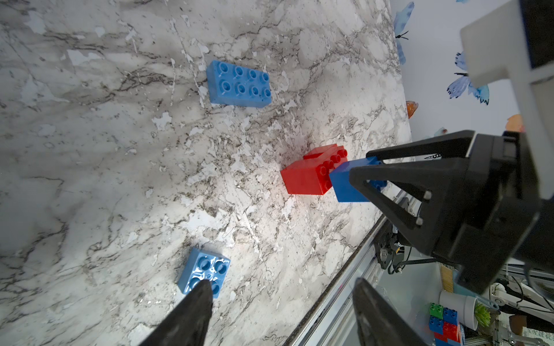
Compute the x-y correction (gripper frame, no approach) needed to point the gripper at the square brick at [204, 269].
Move 0.065 meters to the left and 0.055 meters down.
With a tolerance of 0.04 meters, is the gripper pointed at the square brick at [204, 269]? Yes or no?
no
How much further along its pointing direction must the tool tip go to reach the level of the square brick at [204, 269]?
The square brick at [204, 269] is 0.054 meters ahead.
